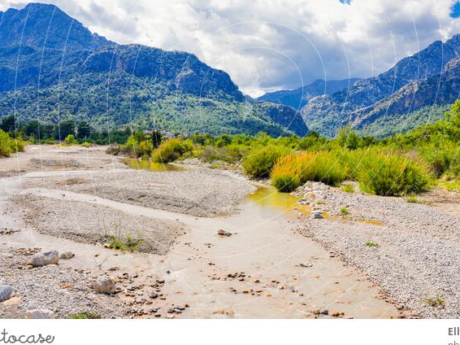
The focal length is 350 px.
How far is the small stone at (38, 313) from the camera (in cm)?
469.9
